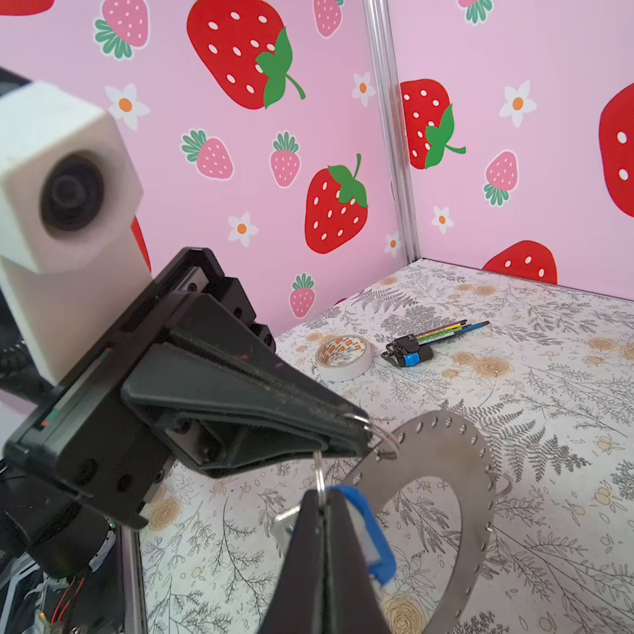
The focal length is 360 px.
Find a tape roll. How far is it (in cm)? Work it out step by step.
Pixel: (342, 357)
Opposite edges: (315, 358), (372, 358)
Size in pixels = 372 − 315 = 57 px
Actual size ≈ 9.6 cm
Distance from the camera = focal length × actual size / size in pixels = 360 × 9.6 / 57 = 60.6 cm
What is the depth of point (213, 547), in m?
0.366
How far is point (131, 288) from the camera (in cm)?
14.3
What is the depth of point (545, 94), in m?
0.556
